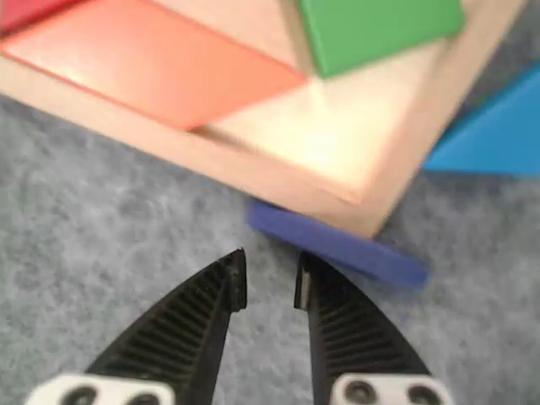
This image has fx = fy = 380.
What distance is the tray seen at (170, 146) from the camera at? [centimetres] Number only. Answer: 10.4
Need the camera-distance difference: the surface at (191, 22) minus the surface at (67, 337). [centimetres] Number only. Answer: -5.1
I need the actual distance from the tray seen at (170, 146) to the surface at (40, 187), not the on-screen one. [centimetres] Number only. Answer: 4.6
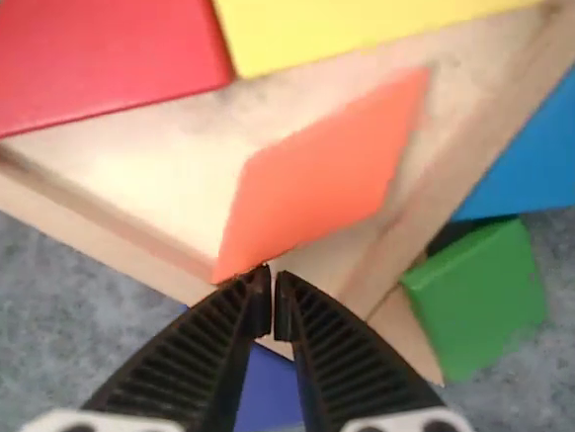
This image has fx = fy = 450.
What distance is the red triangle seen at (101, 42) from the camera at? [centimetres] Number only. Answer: 10.0
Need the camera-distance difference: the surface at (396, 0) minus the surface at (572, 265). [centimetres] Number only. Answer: -3.3
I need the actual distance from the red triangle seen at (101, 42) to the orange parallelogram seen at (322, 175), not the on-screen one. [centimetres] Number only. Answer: 5.9
